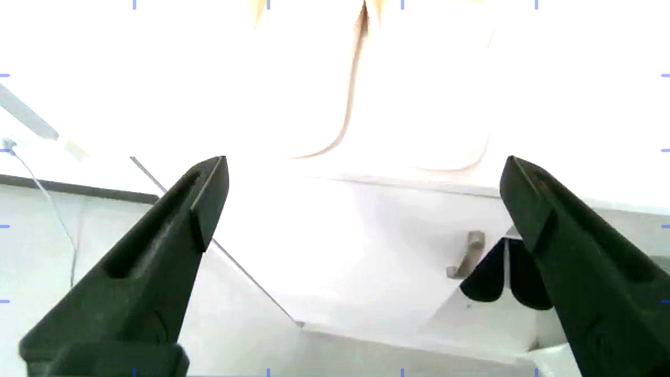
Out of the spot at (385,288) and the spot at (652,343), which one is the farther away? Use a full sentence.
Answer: For the spot at (385,288) versus the spot at (652,343), the deeper object is the spot at (385,288).
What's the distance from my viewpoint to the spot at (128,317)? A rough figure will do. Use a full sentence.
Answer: The spot at (128,317) is at a depth of 7 cm.
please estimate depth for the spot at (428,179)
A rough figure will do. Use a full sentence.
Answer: Seen from the camera, the spot at (428,179) lies at a depth of 26 cm.
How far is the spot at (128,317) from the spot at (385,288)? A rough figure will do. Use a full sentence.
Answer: The distance from the spot at (128,317) to the spot at (385,288) is 50 cm.
